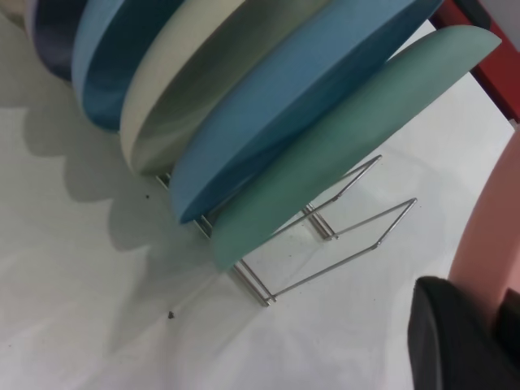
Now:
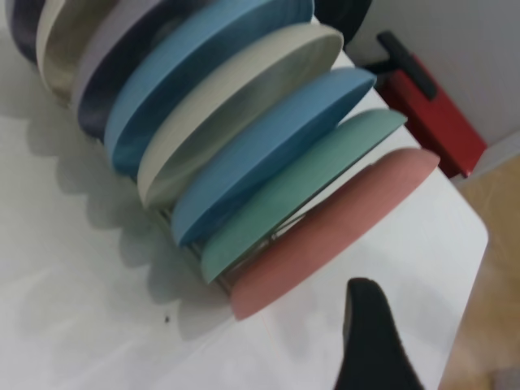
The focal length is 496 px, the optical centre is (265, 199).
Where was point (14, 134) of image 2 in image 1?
out of view
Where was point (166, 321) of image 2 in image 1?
[170, 317]
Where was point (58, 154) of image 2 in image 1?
[24, 105]
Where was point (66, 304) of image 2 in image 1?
[36, 302]
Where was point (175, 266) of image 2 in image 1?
[182, 246]
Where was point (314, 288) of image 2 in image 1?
[356, 267]
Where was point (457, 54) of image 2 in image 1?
out of view
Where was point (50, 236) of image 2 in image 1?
[14, 214]
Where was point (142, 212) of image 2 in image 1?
[138, 178]
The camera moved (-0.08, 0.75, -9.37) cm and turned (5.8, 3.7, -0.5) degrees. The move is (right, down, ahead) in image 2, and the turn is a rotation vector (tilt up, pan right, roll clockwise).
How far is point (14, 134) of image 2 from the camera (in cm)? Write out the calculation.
In image 1: out of view, so can't triangulate
Estimated depth ≈ 36.5 cm
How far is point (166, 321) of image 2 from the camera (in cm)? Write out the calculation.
In image 1: (170, 317)
Lens distortion: small
Corrected for the turn = (170, 317) rotated by (-5.8, -3.7, 0.5) degrees = (132, 373)
Parallax in y = 373 - 321 = 52 px
Pixels from centre = 373 - 199 = 174 px
Depth = (focal length × move down - pixels from centre × move ahead) / parallax = (496 × 0.75 - 174 × (-9.37)) / 52 = (372 - (-1630.38)) / 52 = 2002.38 / 52 = 38.5 cm
